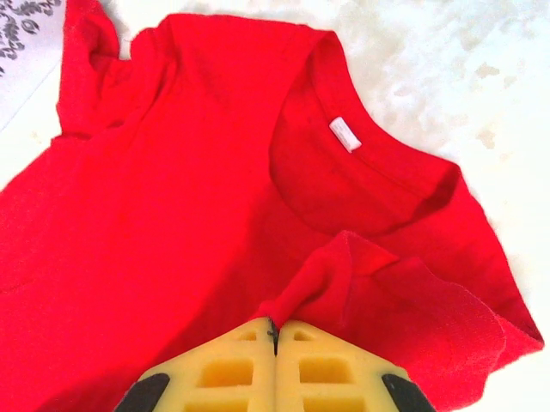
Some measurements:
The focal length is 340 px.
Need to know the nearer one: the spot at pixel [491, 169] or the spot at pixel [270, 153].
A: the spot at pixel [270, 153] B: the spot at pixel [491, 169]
B

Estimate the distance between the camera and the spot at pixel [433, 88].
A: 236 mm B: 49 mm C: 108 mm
A

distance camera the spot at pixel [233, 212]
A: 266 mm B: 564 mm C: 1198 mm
A

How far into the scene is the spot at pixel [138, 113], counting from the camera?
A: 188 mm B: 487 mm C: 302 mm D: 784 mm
C

